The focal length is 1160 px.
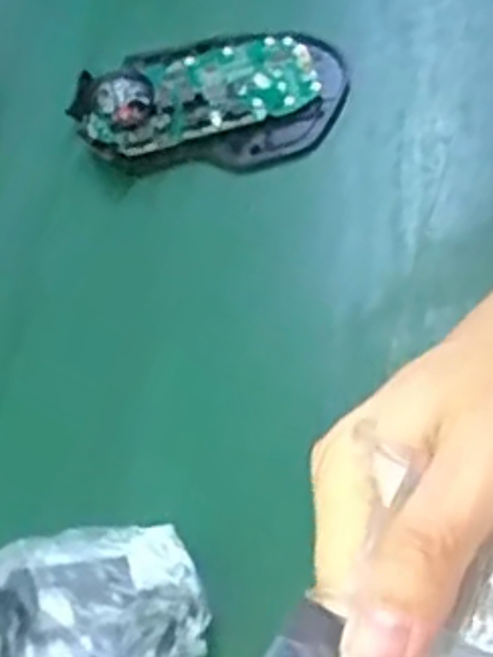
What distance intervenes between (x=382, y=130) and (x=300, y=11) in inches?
3.09

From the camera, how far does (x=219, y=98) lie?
50.3cm

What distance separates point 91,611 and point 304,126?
22.5 cm

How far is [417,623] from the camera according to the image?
24.2 cm

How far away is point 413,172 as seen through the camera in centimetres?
49.3

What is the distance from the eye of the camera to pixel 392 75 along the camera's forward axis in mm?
510

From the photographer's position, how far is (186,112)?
19.66 inches

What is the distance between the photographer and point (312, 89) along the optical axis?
0.506 metres

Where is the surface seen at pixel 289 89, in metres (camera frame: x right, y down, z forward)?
(0.019, -0.104, 0.505)

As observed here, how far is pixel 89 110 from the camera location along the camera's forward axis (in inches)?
19.66

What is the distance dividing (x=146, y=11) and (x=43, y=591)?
0.293 m

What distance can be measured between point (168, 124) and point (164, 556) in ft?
0.635

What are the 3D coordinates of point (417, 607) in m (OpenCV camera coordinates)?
(0.036, 0.058, 0.242)

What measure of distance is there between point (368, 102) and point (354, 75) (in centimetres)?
1.4

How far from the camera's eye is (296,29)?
1.743ft

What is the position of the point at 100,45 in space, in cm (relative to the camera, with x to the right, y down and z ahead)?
(-6.9, -13.5, 55.7)

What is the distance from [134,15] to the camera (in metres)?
0.558

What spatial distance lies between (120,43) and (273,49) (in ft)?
0.260
